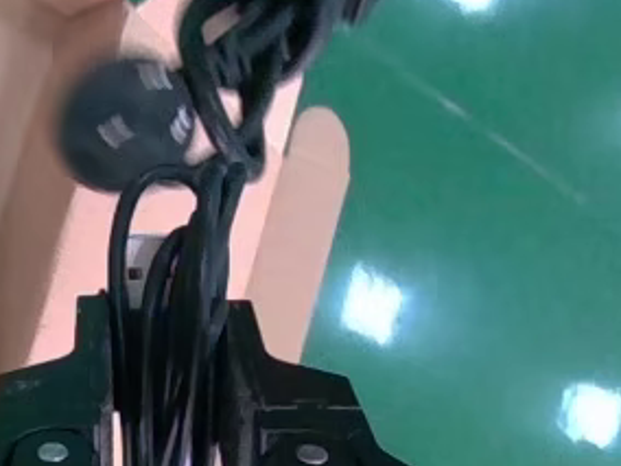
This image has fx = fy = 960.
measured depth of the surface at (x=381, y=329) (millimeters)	684
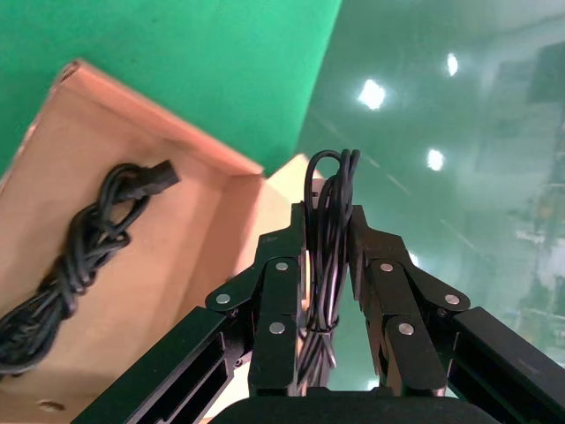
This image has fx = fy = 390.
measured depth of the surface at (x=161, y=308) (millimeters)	369
